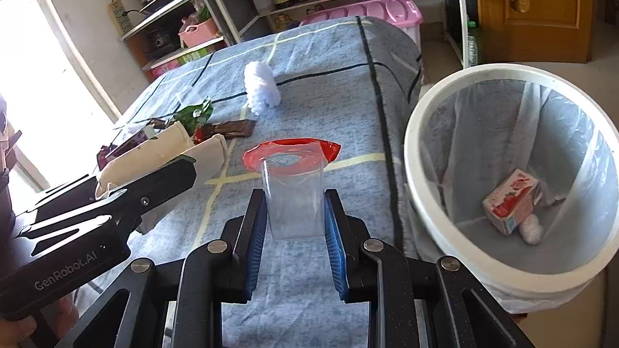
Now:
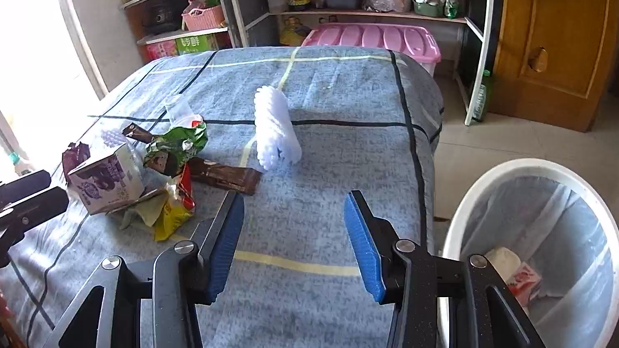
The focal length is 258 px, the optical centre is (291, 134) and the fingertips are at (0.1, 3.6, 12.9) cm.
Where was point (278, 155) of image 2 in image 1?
[266, 105]
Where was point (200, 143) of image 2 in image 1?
[207, 112]
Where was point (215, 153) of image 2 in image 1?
[220, 118]
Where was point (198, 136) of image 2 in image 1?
[205, 107]
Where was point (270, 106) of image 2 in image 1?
[256, 72]
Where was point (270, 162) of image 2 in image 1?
[260, 111]
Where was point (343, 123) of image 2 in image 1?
[316, 74]
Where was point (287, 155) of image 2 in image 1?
[270, 99]
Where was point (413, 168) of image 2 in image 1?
[373, 89]
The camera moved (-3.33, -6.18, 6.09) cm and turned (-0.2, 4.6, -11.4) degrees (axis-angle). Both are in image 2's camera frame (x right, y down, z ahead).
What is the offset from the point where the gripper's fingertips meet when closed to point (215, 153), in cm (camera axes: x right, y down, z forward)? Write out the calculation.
Same point in image 1: (220, 118)
Lens distortion: small
With the camera's turn undone = (220, 118) rotated by (0.2, -4.6, 11.4) degrees = (202, 101)
Disparity in y = 101 - 153 = -52 px
Pixels from centre = 101 - 134 = -33 px
Depth = (focal length * move down - pixels from centre * move ahead) / disparity = (258 * (-6.18) - (-33) * 6.09) / (-52) = (-1594.44 - (-200.97)) / (-52) = -1393.47 / (-52) = 26.8 cm
Right of the camera ~ -8.2 cm
Down from the camera ~ 2.0 cm
From the fingertips = (right, down, depth) - fingertips = (-8.2, 2.0, 26.8) - (0.1, 3.6, 12.9) = (-8.3, -1.6, 13.9) cm
Would the fingertips close on that exact spot? no
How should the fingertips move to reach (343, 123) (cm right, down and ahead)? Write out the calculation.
Same point in image 1: (316, 74)
Lens distortion: small
With the camera's turn undone = (316, 74) rotated by (0.2, -4.6, 11.4) degrees = (307, 77)
Disparity in y = 77 - 123 = -46 px
Pixels from centre = 77 - 134 = -57 px
Depth = (focal length * move down - pixels from centre * move ahead) / disparity = (258 * (-6.18) - (-57) * 6.09) / (-46) = (-1594.44 - (-347.13)) / (-46) = -1247.31 / (-46) = 27.1 cm
Right of the camera = (x - centre x) * depth / focal length = (343 - 291) * 27.1 / 258 = 5.5 cm
Down from the camera = (y - centre y) * depth / focal length = (123 - 134) * 27.1 / 258 = -1.2 cm
From the fingertips = (right, down, depth) - fingertips = (5.5, -1.2, 27.1) - (0.1, 3.6, 12.9) = (5.4, -4.8, 14.2) cm
Would the fingertips close on that exact spot? no
